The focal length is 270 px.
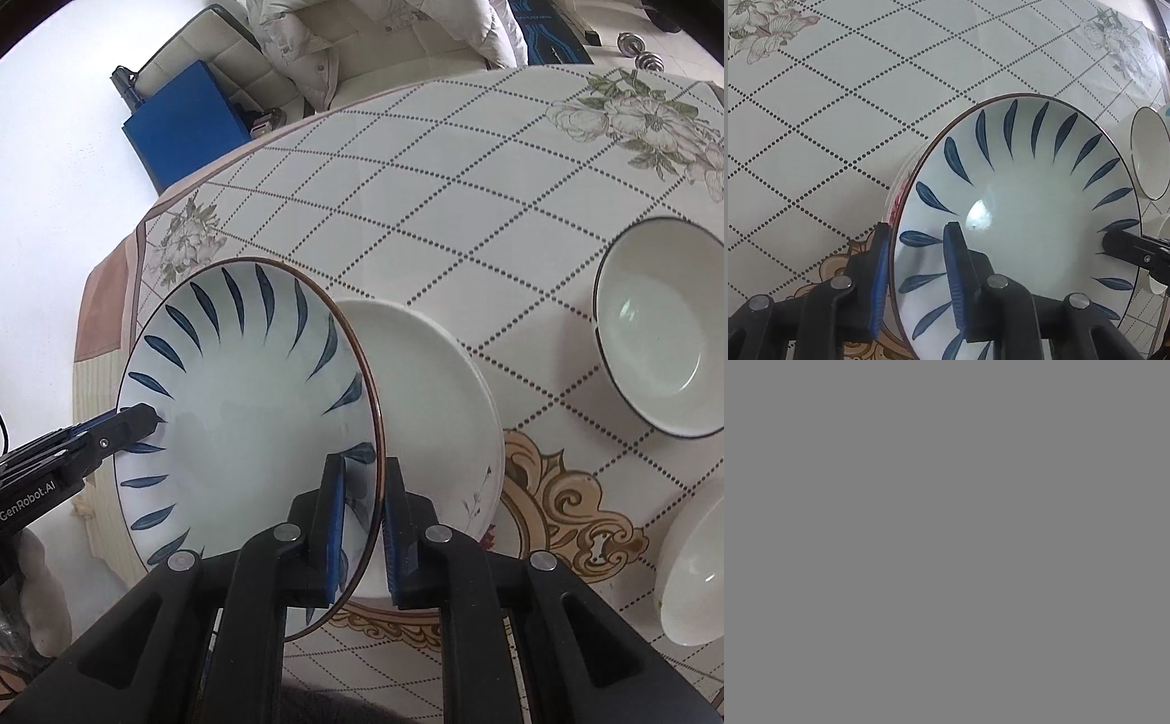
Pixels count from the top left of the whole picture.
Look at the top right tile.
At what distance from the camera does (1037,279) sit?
0.17 meters

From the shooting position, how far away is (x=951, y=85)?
253 millimetres

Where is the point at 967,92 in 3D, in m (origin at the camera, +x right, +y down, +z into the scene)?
(0.019, -0.085, 0.257)

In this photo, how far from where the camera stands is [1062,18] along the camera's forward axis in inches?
11.93

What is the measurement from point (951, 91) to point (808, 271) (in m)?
0.21

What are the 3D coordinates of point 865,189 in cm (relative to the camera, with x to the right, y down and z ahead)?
(-7.2, 0.9, 22.8)

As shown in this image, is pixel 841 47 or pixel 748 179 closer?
pixel 748 179

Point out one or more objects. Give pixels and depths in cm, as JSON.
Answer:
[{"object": "blue-leaf plate", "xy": [1029, 207], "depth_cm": 15.9}]

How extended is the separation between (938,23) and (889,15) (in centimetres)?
5.3

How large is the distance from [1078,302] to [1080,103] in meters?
0.29

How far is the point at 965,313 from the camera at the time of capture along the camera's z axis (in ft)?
0.24

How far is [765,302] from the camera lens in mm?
61

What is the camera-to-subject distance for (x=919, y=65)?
0.803 ft

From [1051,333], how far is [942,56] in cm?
25.1

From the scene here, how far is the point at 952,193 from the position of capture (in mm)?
134

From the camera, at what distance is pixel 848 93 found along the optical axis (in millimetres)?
225

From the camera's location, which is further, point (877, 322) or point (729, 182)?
point (729, 182)

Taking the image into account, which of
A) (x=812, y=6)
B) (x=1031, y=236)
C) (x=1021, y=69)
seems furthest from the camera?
(x=1021, y=69)
